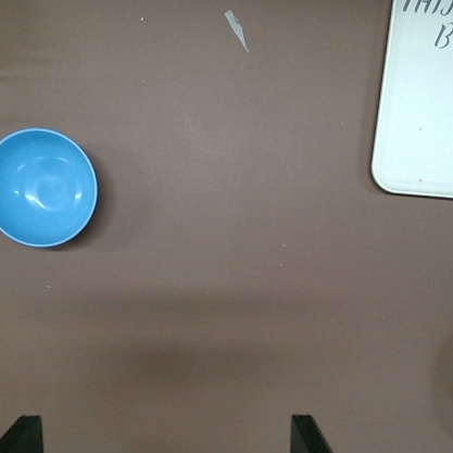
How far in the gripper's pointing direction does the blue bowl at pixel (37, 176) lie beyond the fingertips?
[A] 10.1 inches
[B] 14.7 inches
B

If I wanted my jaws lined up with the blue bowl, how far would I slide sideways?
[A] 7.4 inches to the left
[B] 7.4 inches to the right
A

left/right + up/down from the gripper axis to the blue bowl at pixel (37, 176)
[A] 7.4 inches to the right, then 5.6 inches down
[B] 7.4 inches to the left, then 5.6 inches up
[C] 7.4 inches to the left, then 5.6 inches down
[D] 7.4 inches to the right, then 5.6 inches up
B

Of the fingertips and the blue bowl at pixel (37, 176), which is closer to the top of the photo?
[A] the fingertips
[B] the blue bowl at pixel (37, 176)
B

